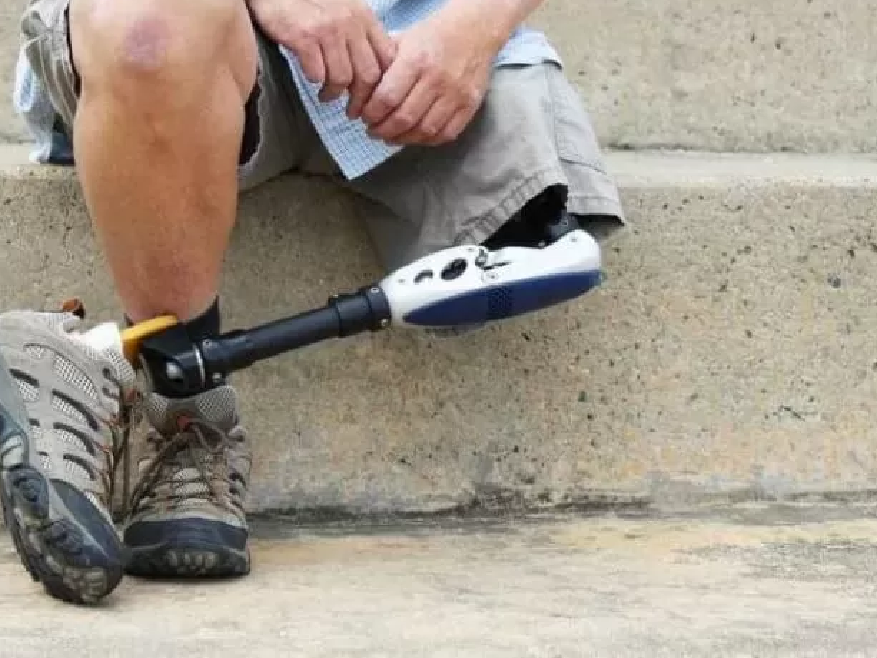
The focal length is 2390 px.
> Taking depth into account, what's the distance between the hiking shoe near (x=46, y=439) and the shoe sole near (x=26, y=488)? Answer in a sentence.
Measured in 3D, the distance from the hiking shoe near (x=46, y=439) to the shoe sole near (x=26, y=488) is 6 cm.
> Tell me the actual length of the khaki cargo shorts near (x=414, y=178). Answer in a sentence.
Physically, the khaki cargo shorts near (x=414, y=178) are about 58 cm in length.
> Along the viewing direction, how far away is the hiking shoe near (x=46, y=439)? Answer in a sentence.
The estimated depth of the hiking shoe near (x=46, y=439) from the camera is 198 cm.
